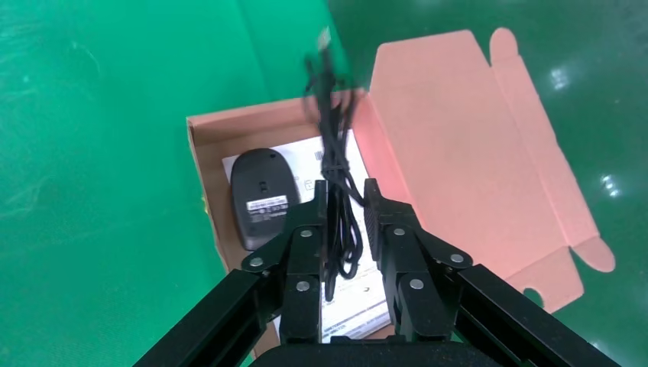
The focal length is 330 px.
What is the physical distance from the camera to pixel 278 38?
39.2 centimetres

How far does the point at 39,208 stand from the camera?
0.264m

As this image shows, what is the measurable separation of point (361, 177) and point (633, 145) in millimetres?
465

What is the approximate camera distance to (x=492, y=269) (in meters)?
0.336

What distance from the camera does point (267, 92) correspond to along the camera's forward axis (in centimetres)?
36.8

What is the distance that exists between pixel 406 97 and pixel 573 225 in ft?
0.836

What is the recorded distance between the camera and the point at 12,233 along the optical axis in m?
0.254

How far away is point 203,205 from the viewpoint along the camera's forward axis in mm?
313

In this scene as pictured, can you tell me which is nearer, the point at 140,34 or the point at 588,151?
the point at 140,34

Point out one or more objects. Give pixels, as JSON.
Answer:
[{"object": "cord", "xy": [334, 152]}]

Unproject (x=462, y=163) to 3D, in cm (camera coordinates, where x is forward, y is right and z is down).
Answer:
(35.5, 14.6, -2.6)

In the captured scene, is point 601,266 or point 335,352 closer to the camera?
point 335,352

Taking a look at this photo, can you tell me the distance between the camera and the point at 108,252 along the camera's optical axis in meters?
0.274

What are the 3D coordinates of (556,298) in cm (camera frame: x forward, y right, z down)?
(34.8, 24.3, 11.8)

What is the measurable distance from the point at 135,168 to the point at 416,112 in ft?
0.918

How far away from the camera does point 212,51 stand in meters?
0.356

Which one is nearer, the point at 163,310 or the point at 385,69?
the point at 163,310

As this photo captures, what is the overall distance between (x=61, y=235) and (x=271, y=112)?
0.200 metres
